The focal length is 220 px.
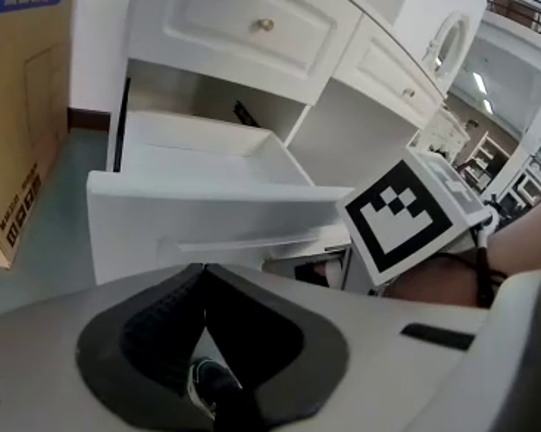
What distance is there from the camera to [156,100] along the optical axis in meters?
0.750

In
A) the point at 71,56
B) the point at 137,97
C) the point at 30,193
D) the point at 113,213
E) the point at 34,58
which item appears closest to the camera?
the point at 113,213

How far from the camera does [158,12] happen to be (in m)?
0.184

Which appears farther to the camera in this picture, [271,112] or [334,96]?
[334,96]

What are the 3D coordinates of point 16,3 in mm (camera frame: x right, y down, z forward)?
(-424, -357, 98)

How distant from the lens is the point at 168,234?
0.509ft

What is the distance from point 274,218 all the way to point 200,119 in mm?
307

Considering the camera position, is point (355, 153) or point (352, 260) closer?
point (352, 260)

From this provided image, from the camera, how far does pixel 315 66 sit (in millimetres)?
368

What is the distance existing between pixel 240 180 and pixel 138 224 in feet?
1.135

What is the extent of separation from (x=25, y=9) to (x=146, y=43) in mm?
327

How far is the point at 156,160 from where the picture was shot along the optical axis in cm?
36.2

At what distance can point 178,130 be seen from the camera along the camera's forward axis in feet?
1.246

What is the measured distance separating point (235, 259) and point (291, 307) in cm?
16.0

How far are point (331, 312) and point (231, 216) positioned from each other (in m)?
0.110

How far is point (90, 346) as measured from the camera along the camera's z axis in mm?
43

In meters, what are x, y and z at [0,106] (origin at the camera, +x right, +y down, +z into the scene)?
(-0.491, -0.175, 0.178)

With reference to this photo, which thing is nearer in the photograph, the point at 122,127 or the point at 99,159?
the point at 122,127

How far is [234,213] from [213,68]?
0.856ft

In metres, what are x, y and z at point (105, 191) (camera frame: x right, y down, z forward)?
(-0.092, -0.010, 0.102)

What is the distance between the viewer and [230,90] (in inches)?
27.26

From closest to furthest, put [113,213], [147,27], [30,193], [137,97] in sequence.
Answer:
[113,213], [147,27], [30,193], [137,97]

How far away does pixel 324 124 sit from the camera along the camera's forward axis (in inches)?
44.00
